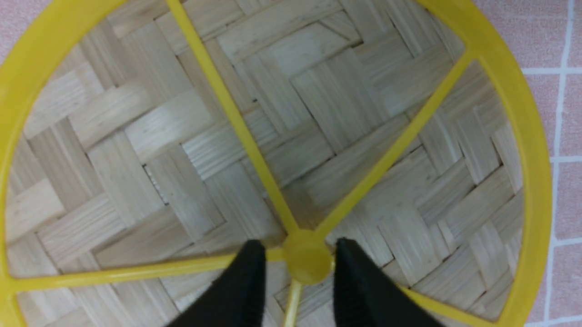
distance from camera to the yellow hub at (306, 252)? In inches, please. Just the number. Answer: 4.9
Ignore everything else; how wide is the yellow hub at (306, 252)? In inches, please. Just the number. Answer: 0.5
